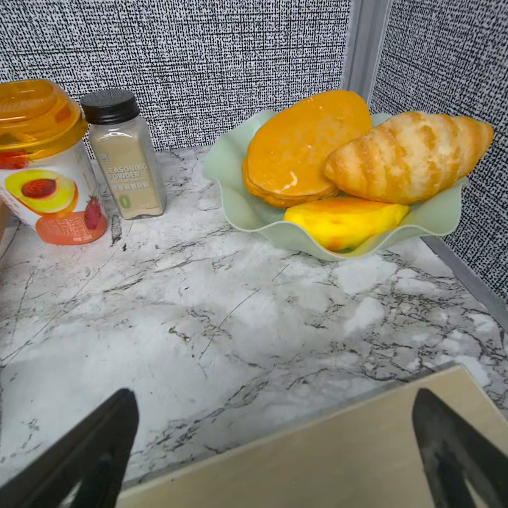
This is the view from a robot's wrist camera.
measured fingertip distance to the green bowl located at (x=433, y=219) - 0.187 m
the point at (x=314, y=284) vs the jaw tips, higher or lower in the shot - higher
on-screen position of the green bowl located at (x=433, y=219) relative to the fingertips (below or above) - above
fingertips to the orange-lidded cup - 0.241 m
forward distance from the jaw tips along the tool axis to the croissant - 0.169 m
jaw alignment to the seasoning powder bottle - 0.137 m left, 0.040 m up
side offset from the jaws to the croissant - 0.102 m right
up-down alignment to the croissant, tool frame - 0.049 m up
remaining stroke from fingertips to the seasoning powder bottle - 0.199 m
